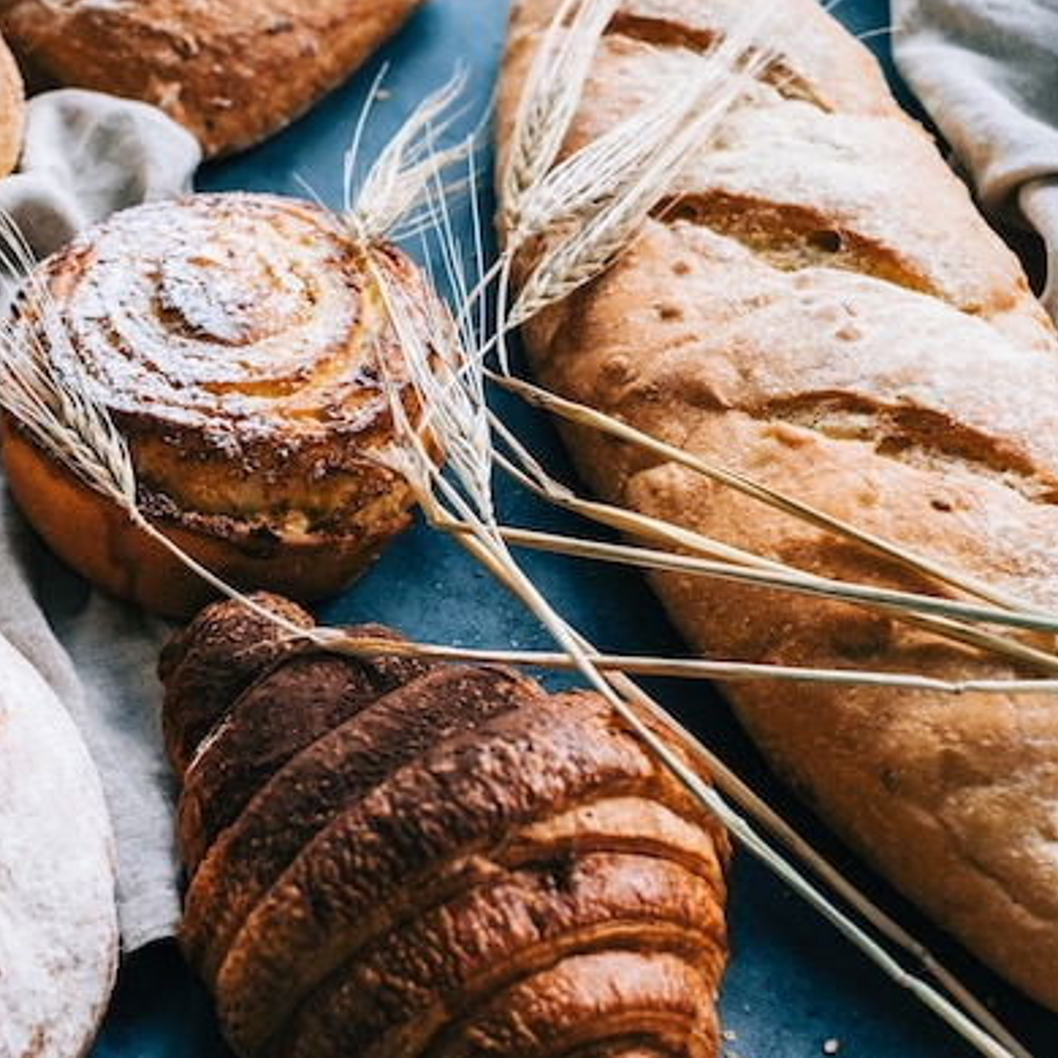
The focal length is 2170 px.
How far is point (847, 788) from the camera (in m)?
0.468
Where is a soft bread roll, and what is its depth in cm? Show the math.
Location: (223, 394)
Endpoints: (191, 611), (240, 193)
Apparent size = sqrt((240 - 191)^2 + (611 - 193)^2) = 421 px
True size ≈ 9.5 cm
Depth = focal length * true size / apparent size = 2170 * 9.5 / 421 = 49.0 cm
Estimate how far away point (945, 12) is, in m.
0.638
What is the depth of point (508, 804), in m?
0.411
